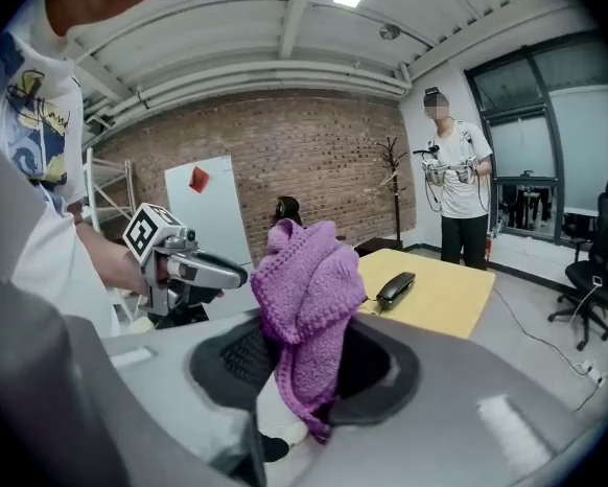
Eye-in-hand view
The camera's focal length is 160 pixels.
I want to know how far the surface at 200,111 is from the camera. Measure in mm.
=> 1239 mm
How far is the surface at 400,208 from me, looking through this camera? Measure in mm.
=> 2166 mm
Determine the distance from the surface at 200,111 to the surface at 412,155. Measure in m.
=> 3.017 m
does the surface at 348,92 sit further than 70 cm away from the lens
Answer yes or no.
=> yes
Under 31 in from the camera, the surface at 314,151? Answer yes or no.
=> no
